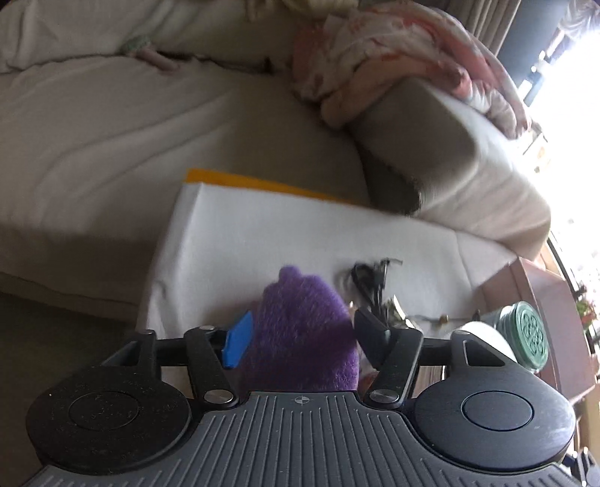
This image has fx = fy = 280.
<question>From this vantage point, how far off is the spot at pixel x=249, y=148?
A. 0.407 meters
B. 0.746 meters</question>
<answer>A.</answer>
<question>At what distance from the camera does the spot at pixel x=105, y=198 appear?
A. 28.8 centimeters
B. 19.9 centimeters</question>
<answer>A.</answer>
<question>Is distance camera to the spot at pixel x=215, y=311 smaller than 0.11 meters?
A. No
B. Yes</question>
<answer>A.</answer>
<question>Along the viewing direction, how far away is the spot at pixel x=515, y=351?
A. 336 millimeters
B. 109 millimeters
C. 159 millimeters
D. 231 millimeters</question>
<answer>C.</answer>
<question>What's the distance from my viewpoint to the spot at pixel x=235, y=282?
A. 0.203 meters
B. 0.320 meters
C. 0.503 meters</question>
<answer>A.</answer>
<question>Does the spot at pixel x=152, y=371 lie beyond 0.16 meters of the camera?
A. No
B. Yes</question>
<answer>A.</answer>
